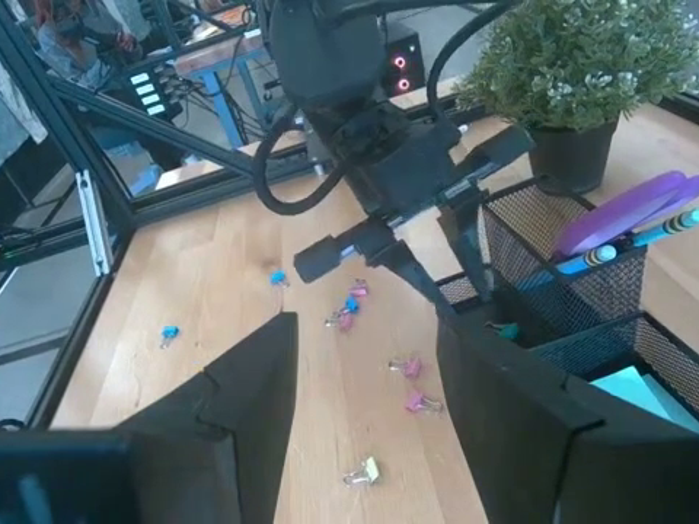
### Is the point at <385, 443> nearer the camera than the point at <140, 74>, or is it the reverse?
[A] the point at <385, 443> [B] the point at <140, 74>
A

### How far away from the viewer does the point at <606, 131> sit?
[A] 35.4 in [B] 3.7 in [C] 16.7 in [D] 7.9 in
C

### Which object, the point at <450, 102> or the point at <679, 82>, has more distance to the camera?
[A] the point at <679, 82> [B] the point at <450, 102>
B

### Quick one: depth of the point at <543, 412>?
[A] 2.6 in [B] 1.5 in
A

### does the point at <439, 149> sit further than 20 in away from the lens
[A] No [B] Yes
A

